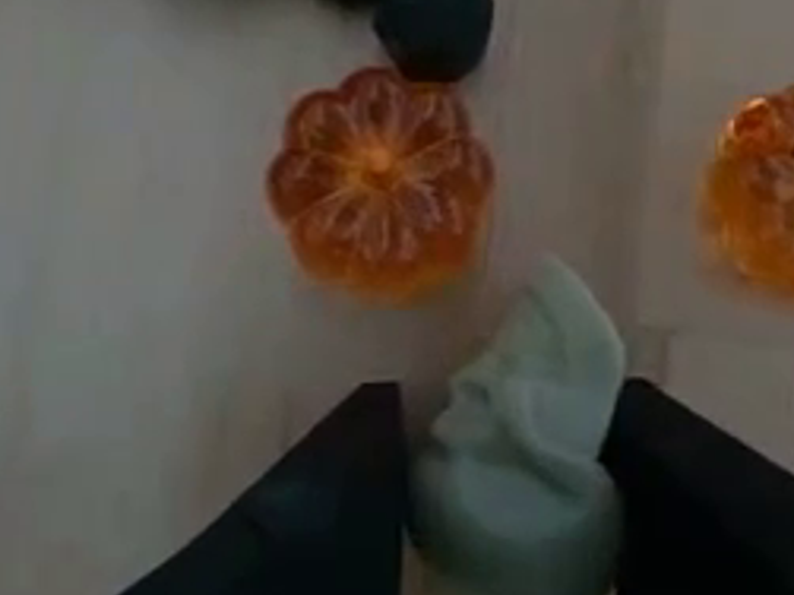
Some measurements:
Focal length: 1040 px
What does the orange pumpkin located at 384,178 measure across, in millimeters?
22 mm

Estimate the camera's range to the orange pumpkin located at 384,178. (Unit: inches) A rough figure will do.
4 in

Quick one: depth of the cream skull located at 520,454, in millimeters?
92 mm

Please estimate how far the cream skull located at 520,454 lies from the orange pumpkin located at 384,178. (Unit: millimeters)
32 mm

